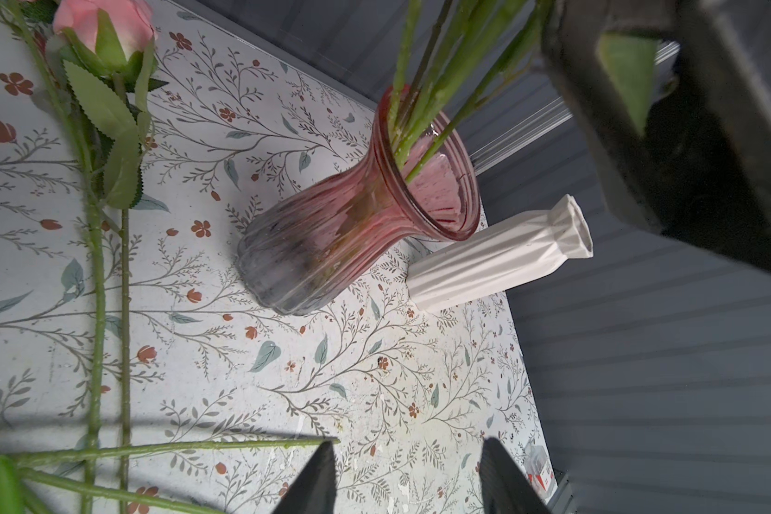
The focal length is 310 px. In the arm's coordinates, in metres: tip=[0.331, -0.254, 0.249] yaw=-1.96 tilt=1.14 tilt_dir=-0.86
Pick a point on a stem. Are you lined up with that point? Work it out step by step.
Stem: pixel (146, 501)
Going straight down, the gripper lands at: (191, 456)
Offset right in the picture ≈ -0.021 m
Offset up in the picture ≈ -0.026 m
Picture right, in the arm's axes = (cos(yaw), sin(yaw)) = (cos(-1.96), sin(-1.96)) = (-0.379, -0.925)
Picture up, in the arm's axes = (-sin(yaw), cos(yaw)) = (0.925, -0.379)
Move = offset right × picture right + offset up × picture up = -0.021 × (-0.379, -0.925) + (-0.026) × (0.925, -0.379) = (-0.016, 0.029) m
Target = tip + move = (0.331, -0.254) + (-0.016, 0.029) = (0.315, -0.225) m
Distance to move = √((-0.016)² + 0.029²) = 0.033 m
Lined up (within 0.02 m)? 0.033 ≥ 0.02, so no
